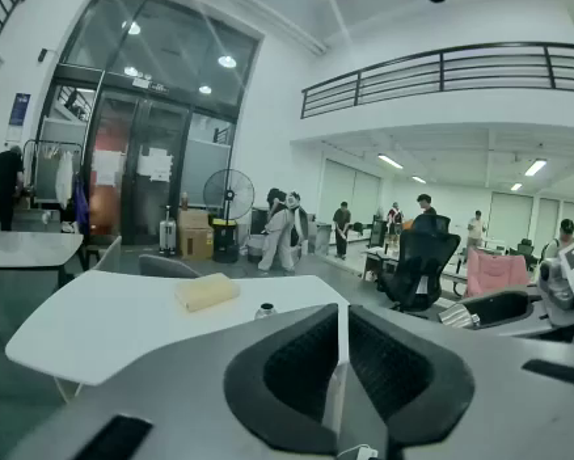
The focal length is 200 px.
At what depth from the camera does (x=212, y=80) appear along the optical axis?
315.0 cm

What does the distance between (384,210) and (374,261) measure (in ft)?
8.874

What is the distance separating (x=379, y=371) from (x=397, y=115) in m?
3.059

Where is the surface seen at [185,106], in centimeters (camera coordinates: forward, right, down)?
(309.3, -189.4, -207.6)

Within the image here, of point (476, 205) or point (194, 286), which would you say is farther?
point (476, 205)

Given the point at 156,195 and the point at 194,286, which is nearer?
the point at 194,286

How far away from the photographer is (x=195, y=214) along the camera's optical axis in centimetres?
341.0

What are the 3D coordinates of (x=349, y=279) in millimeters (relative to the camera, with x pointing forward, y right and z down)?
(2955, 941, 796)

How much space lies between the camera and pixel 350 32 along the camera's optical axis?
2724 mm

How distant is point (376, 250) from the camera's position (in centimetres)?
274.5

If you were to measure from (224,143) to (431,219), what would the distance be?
369.5 centimetres

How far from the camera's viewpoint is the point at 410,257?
134.0cm

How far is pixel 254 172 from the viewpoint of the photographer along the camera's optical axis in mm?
3803

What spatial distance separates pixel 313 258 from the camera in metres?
3.949

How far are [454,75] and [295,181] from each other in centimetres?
351.0

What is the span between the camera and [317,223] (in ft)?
14.732

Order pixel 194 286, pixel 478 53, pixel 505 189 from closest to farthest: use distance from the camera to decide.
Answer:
pixel 194 286 < pixel 478 53 < pixel 505 189

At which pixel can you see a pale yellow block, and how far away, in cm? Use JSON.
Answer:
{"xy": [209, 291], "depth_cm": 77.4}
